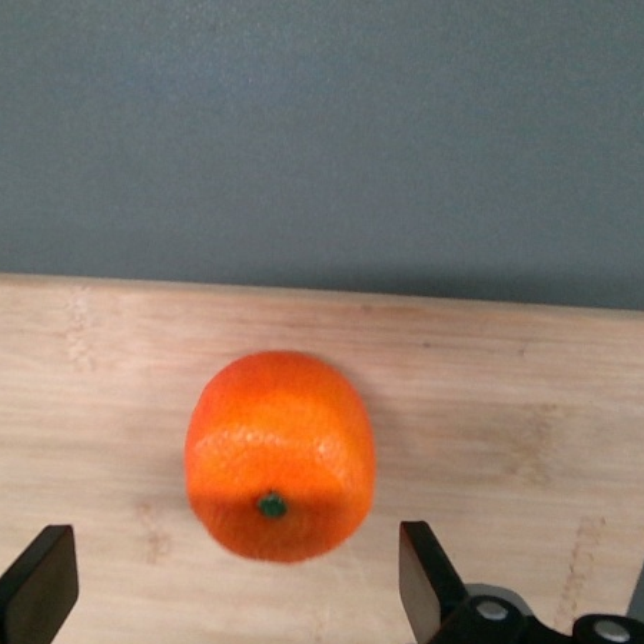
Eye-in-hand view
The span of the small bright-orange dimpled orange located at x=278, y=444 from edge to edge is 6 centimeters.
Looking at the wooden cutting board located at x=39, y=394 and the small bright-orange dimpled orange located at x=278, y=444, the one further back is the wooden cutting board.
